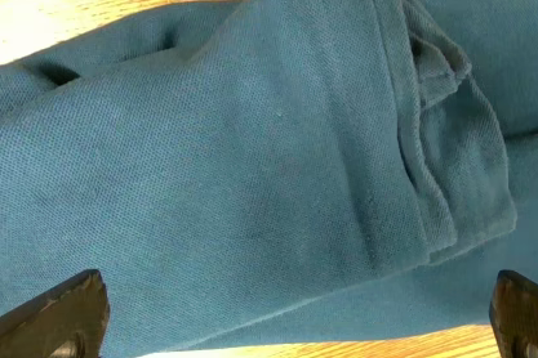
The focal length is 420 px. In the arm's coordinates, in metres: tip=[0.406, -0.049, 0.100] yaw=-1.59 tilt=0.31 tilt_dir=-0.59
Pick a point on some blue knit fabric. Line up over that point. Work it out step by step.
Blue knit fabric: pixel (263, 152)
Spot straight below the gripper: (265, 183)
Offset right in the picture ≈ -0.001 m
Offset up in the picture ≈ 0.013 m
Picture right, in the arm's axes = (cos(yaw), sin(yaw)) = (cos(-1.59), sin(-1.59)) = (-0.019, -1.000)
Picture up, in the arm's axes = (-sin(yaw), cos(yaw)) = (1.000, -0.019)
Move = offset right · picture right + offset up · picture up = -0.001 · (-0.019, -1.000) + 0.013 · (1.000, -0.019) = (0.013, 0.001) m
New position = tip + move = (0.406, -0.049) + (0.013, 0.001) = (0.419, -0.048) m
Distance to move = √(0.013² + 0.001²) = 0.013 m
Already lined up (within 0.02 m)? 0.013 < 0.02, so yes
